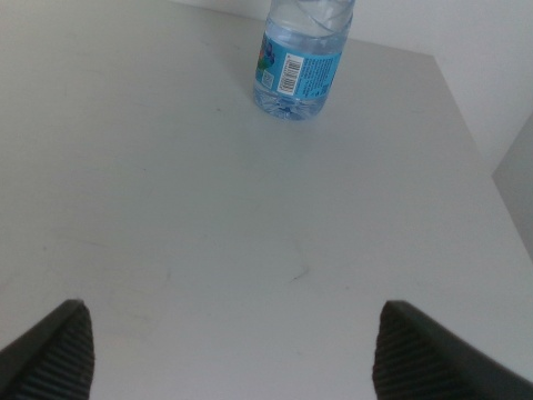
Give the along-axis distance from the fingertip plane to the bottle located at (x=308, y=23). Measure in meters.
0.299
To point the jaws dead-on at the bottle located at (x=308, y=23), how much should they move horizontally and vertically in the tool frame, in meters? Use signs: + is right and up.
0.065, 0.063
